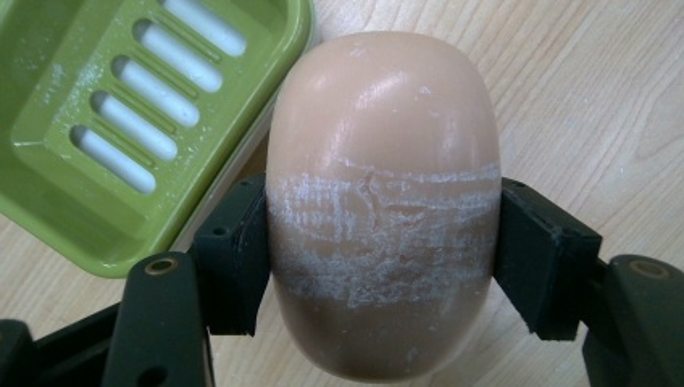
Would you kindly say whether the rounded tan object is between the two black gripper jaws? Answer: Yes, it is
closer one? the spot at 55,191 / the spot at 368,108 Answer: the spot at 368,108
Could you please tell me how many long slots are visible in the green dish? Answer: Five slots
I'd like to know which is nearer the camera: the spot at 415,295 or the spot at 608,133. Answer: the spot at 415,295
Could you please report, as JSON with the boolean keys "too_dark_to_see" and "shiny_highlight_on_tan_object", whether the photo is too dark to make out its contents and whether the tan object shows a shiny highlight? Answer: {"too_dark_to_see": false, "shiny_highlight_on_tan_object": true}
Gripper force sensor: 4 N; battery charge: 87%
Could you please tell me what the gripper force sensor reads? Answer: The gripper force sensor reads 4 N.
